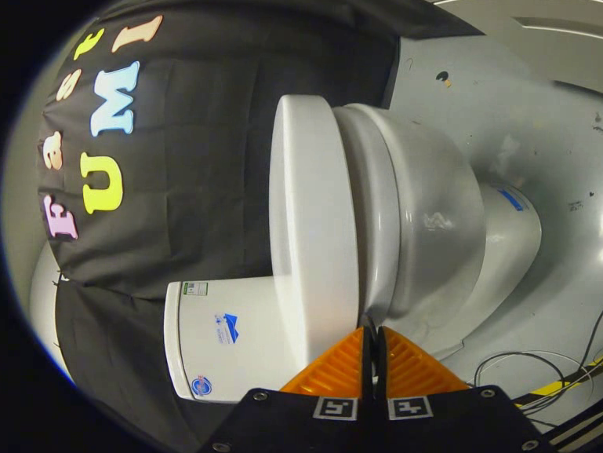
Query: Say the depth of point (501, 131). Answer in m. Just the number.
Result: 0.400
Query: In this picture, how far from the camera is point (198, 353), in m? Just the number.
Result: 0.440
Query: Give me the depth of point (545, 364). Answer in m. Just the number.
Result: 0.256
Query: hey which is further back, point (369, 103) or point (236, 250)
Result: point (236, 250)
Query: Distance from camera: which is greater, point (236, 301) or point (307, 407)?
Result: point (236, 301)
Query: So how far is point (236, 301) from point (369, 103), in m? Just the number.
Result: 0.944
